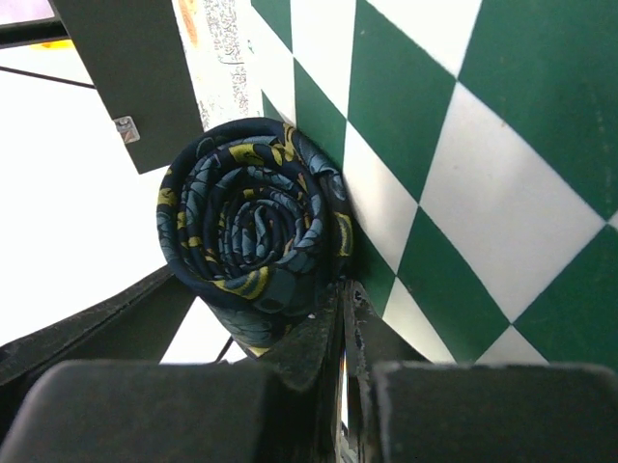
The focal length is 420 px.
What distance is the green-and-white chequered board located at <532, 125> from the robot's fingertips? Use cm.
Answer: 9.5 cm away.
